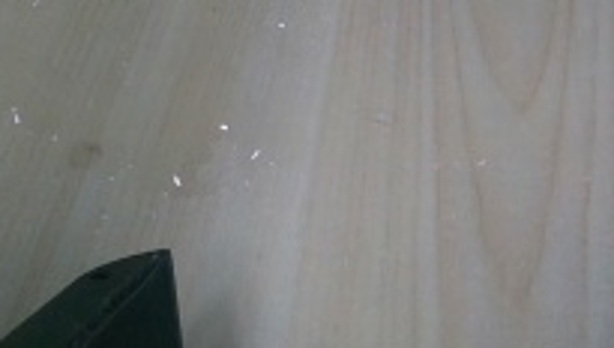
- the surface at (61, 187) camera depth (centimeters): 12.7
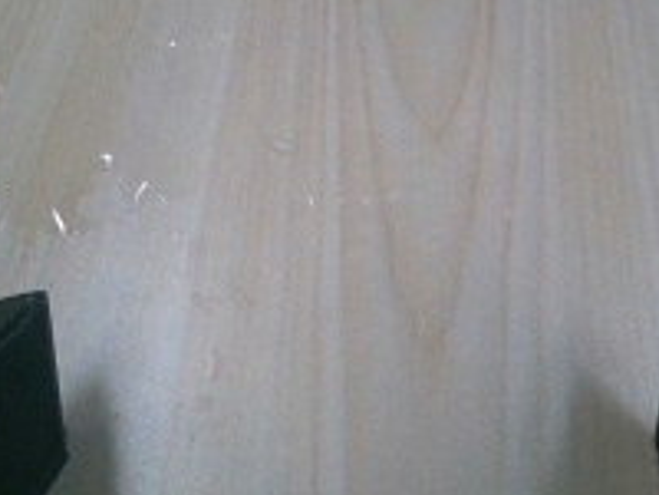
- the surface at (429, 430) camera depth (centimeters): 10.4
